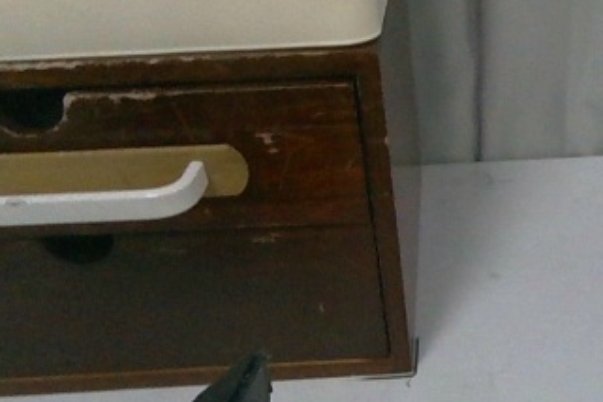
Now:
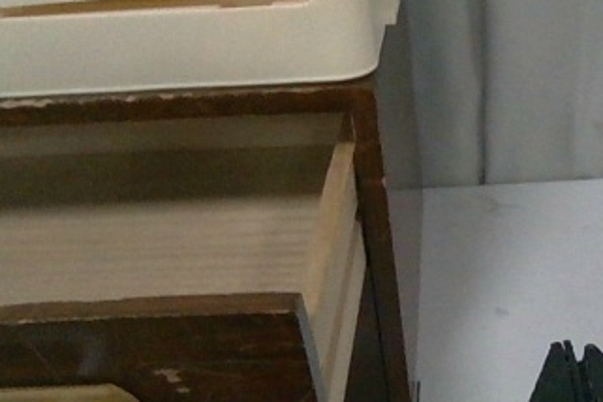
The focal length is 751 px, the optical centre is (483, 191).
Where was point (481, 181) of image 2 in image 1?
[477, 158]
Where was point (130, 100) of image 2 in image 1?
[153, 62]
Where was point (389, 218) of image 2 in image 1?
[391, 175]
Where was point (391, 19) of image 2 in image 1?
out of view
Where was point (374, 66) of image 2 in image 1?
[378, 33]
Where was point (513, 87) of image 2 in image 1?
[507, 67]
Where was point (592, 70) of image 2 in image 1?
[582, 51]
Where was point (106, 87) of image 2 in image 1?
[130, 50]
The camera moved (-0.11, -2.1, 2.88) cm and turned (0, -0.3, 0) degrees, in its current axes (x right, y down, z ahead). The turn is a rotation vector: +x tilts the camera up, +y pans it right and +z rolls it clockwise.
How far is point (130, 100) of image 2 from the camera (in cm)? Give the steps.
Match in image 1: (153, 62)
Lens distortion: small
Without the rotation = (153, 62) rotated by (0, 0.3, 0) degrees = (158, 62)
Parallax in y = 62 − 100 = -38 px
Pixels from centre = 62 − 191 = -129 px
Depth = (focal length × move down − pixels from centre × move ahead) ÷ parallax = (751 × (-2.1) − (-129) × 2.88) ÷ (-38) = (-1577.1 − (-371.52)) ÷ (-38) = -1205.58 ÷ (-38) = 31.7 cm
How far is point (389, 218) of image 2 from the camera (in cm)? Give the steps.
Match in image 1: (391, 175)
Lens distortion: small
Without the rotation = (391, 175) rotated by (0, 0.3, 0) degrees = (395, 175)
Parallax in y = 175 − 218 = -43 px
Pixels from centre = 175 − 191 = -16 px
Depth = (focal length × move down − pixels from centre × move ahead) ÷ parallax = (751 × (-2.1) − (-16) × 2.88) ÷ (-43) = (-1577.1 − (-46.08)) ÷ (-43) = -1531.02 ÷ (-43) = 35.6 cm
